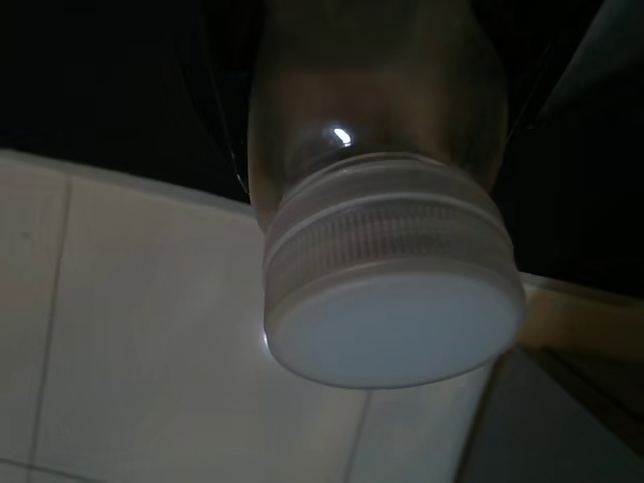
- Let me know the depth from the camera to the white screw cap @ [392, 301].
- 6.2 cm
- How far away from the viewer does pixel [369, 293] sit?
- 6.0 cm
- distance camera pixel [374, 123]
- 6.5 cm
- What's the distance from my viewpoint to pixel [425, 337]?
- 7.0 cm
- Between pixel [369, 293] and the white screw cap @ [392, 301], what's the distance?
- 0.4 cm
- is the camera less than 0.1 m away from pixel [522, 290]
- Yes
